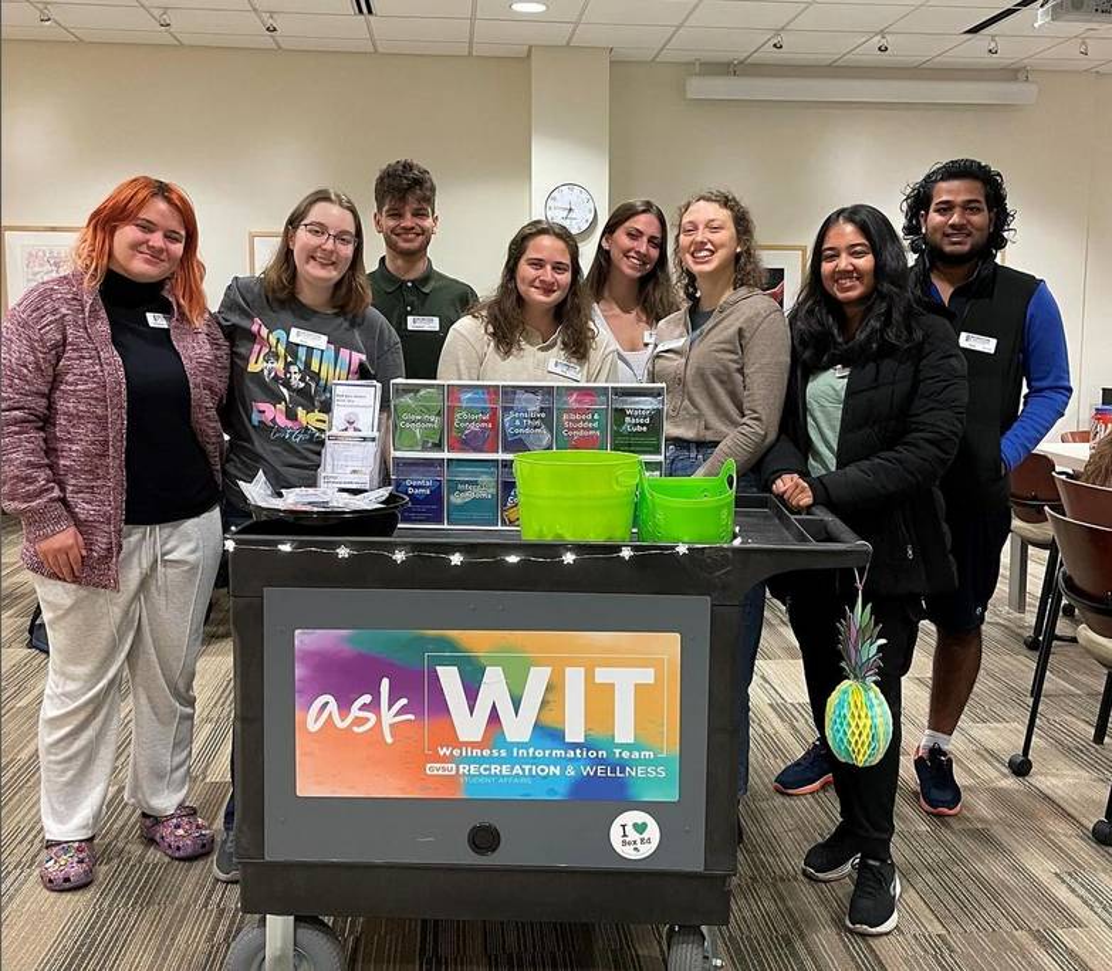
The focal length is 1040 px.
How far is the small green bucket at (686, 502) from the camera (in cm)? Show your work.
Edge pixels: (638, 501), (735, 501)
True size ≈ 16.9 cm
Apparent size = 735 - 638 = 97 px
Distance from the camera = focal length · true size / apparent size = 1040 · 16.9 / 97 = 181.2 cm
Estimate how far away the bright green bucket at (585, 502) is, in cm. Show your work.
Edge pixels: (513, 476), (641, 476)
True size ≈ 22.1 cm
Apparent size = 641 - 513 = 128 px
Distance from the camera = focal length · true size / apparent size = 1040 · 22.1 / 128 = 179.6 cm
